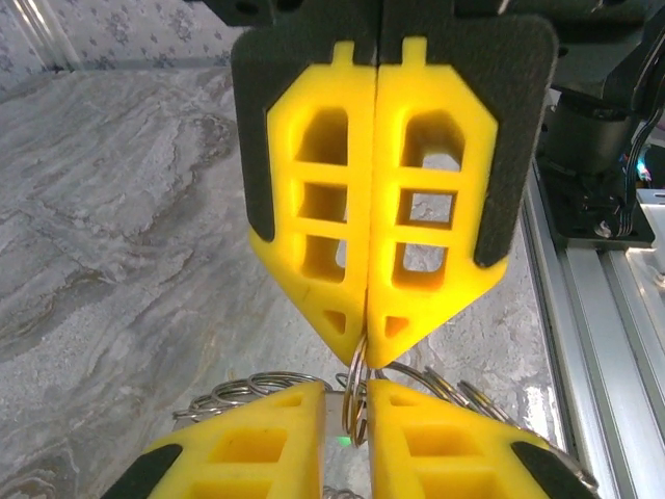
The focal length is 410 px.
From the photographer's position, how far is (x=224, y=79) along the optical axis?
1.858ft

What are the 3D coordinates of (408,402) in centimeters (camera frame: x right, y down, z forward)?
(1.4, 3.0, 7.9)

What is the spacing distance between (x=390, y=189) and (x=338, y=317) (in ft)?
0.105

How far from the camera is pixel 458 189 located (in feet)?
0.232

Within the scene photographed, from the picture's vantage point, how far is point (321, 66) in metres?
0.069

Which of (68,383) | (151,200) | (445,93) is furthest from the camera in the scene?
(151,200)

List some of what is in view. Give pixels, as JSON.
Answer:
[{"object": "silvery ring", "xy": [356, 400]}]

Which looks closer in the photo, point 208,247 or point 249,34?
point 249,34

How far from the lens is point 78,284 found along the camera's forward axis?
331 millimetres

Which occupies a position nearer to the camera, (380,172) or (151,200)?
(380,172)

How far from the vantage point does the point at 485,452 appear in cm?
6.2

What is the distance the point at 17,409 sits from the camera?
26.3 centimetres

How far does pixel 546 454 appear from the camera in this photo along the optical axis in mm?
61

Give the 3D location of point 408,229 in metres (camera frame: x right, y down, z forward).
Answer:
(0.013, -0.004, 0.076)

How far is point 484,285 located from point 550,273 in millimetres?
255

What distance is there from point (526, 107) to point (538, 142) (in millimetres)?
344

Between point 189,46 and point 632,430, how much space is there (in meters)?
0.750

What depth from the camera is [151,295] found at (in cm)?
31.7
